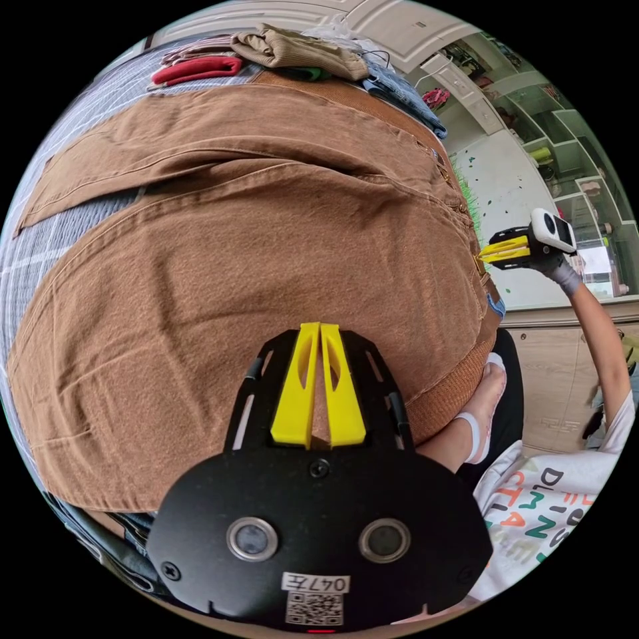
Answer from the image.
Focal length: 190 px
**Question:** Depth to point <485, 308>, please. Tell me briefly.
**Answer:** I'd say 56 cm.

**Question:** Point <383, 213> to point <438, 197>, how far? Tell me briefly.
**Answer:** 37 cm

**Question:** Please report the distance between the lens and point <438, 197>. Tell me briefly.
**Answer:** It's 52 cm away.

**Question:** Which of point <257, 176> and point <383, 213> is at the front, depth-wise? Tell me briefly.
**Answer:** Point <257, 176> is the nearer one.

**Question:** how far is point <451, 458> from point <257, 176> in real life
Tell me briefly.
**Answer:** roughly 86 cm

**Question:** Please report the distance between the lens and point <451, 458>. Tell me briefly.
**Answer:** It's roughly 40 cm from the lens.

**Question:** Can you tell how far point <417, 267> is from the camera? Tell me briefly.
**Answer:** Somewhere near 44 cm.

